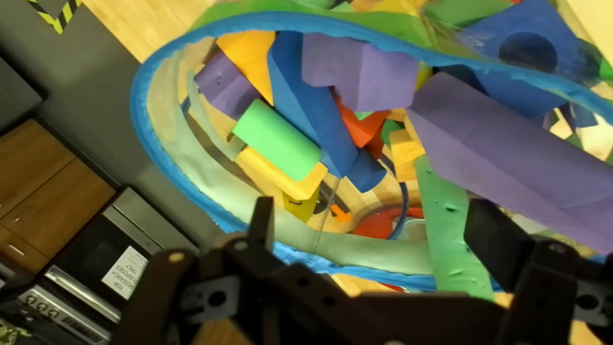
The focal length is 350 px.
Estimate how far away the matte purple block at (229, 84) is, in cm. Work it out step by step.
Real size: about 3.5 cm
Opposite edges: (209, 102), (241, 74)
Apparent size = sqrt((241 - 209)^2 + (102 - 74)^2) = 43 px
Depth = focal length * real size / apparent size = 350 * 3.5 / 43 = 28.5 cm
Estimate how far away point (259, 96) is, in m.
0.307
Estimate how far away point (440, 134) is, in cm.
23.1
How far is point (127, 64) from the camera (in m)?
1.871
